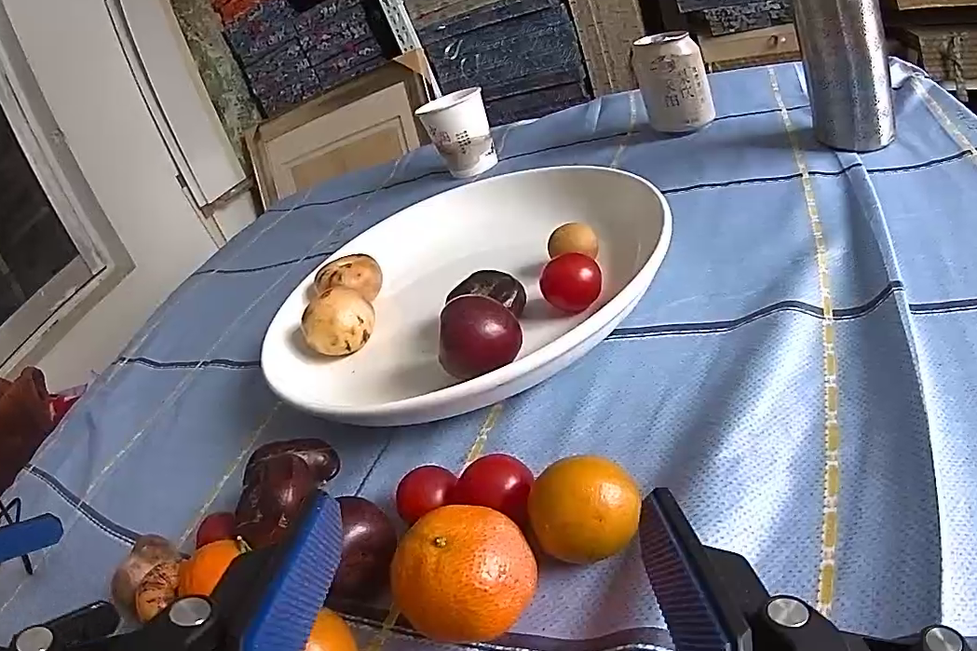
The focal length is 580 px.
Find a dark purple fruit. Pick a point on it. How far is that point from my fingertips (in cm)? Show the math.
Where the fingertips would meet: pixel (497, 511), depth ~ 12.9 cm
Dark purple fruit: pixel (481, 337), depth ~ 25.7 cm
Ahead = object depth - fingertip depth = 25.7 - 12.9 = 12.8 cm
Right of the fingertips ~ -0.6 cm
Down from the fingertips ~ -4.4 cm
Straight-line distance = sqrt(ahead**2 + right**2 + down**2) = sqrt(12.8**2 + (-0.6)**2 + (-4.4)**2) = 13.5 cm
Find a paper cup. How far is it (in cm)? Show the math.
Location: (454, 119)
Edges: (434, 146), (488, 124)
Size in the image = sqrt((488 - 434)**2 + (146 - 124)**2) = 58 px
Actual size ~ 6.0 cm
Depth = focal length * actual size / size in the image = 580 * 6.0 / 58 = 60.0 cm
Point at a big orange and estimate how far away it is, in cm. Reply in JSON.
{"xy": [466, 564], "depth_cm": 16.3}
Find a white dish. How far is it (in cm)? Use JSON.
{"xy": [486, 223], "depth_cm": 42.2}
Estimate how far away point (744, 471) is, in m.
0.19
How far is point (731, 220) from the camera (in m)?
0.33
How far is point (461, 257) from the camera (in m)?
0.41
